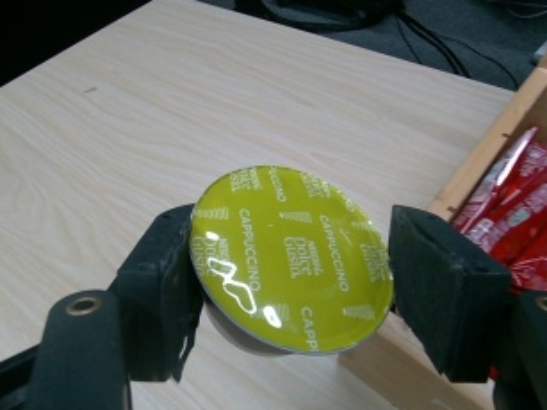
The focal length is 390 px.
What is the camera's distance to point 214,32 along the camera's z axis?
1.612 ft

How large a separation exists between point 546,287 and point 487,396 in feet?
0.215

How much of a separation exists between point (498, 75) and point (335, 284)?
1628 mm

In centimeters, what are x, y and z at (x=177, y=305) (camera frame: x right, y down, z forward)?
(-1.9, 2.0, 7.6)

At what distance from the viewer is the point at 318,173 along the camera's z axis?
12.89 inches

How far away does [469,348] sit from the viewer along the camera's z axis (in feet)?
0.240

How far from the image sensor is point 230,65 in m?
0.442

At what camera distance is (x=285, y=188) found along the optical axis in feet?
0.324

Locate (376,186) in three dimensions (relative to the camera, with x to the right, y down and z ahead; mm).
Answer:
(83, -15, 314)

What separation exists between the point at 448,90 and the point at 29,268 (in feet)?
1.324

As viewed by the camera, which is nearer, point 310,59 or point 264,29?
point 310,59

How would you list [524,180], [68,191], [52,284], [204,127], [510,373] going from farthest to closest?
[204,127]
[68,191]
[52,284]
[524,180]
[510,373]

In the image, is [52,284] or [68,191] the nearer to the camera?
[52,284]

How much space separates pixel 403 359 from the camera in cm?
16.6

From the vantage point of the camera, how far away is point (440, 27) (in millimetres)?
1648

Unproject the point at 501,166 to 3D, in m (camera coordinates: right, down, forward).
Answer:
(0.125, -0.021, 0.216)

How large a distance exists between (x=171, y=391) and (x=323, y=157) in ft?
0.706

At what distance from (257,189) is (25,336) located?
0.250m

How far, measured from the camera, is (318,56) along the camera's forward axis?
0.438 meters

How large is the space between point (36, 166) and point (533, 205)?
0.397 metres

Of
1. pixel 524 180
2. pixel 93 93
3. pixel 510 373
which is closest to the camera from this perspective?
pixel 510 373

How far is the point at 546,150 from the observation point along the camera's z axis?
0.742 ft

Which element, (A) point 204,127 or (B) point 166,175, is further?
(A) point 204,127
